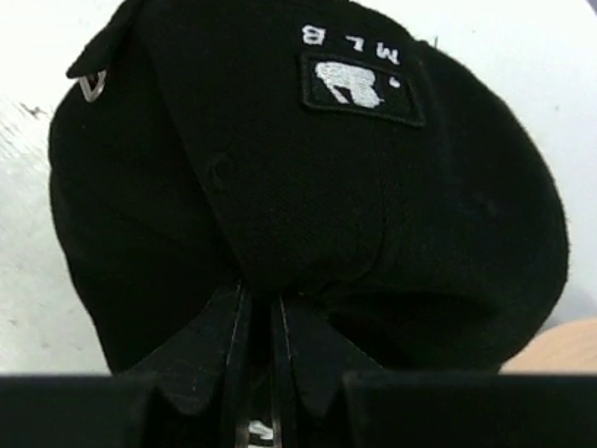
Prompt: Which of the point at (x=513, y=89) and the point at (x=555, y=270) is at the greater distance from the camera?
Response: the point at (x=513, y=89)

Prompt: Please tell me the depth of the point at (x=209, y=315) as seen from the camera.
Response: 10.5 centimeters

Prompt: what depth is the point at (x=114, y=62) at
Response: 12.6 centimeters

